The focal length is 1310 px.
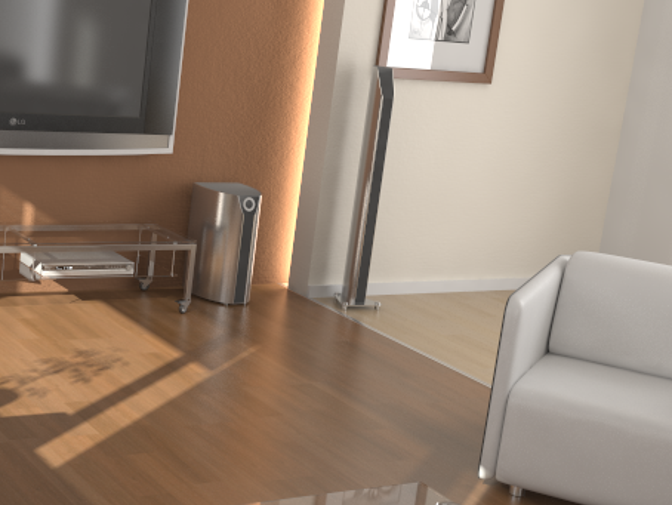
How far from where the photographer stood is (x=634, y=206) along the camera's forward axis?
7.46m

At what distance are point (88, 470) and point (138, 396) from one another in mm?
757

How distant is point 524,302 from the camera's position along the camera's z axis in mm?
4199

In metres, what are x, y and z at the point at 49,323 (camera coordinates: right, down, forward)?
(-1.22, 0.30, 5.49)

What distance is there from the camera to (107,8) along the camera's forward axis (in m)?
5.73

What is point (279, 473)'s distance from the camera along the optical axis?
4230mm

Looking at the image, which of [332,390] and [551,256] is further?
[551,256]

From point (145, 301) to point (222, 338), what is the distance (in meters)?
0.59

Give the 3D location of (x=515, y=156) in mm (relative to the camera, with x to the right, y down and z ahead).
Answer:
(940, -509, 7127)

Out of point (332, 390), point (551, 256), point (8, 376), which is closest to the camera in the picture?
point (8, 376)

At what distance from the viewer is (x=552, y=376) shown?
4384mm

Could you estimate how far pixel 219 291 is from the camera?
6.18m

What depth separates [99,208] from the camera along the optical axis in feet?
19.8

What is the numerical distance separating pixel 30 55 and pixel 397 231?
2.16 m

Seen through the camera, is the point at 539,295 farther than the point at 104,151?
No

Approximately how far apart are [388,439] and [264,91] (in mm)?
2306

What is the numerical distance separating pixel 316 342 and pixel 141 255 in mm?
1036

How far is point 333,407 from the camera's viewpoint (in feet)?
16.2

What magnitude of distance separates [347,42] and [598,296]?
85.9 inches

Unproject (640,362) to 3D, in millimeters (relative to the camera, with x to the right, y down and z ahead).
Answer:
(1019, 371, 4612)

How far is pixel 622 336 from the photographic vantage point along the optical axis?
4634mm

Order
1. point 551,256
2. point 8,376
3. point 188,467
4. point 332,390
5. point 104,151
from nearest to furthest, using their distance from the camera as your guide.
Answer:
point 188,467 < point 8,376 < point 332,390 < point 104,151 < point 551,256

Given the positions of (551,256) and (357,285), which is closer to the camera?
(357,285)
